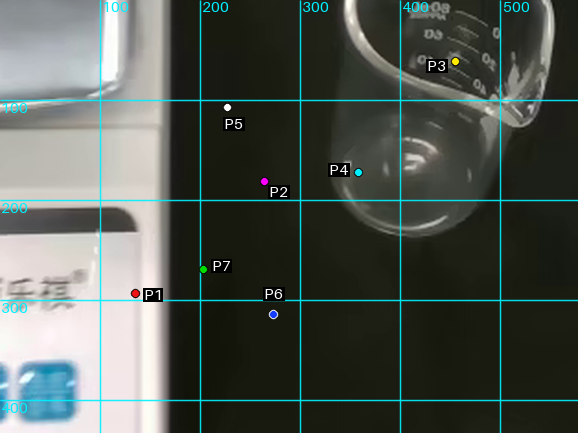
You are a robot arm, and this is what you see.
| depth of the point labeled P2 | 34.1 centimetres |
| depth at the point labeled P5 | 35.3 centimetres |
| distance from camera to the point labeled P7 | 32.4 centimetres |
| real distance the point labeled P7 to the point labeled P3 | 9.4 centimetres |
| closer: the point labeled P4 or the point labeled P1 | the point labeled P1 |
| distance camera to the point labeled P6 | 31.9 centimetres |
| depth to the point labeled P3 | 32.5 centimetres |
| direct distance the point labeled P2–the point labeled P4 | 3.2 centimetres |
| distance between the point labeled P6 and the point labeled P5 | 7.2 centimetres |
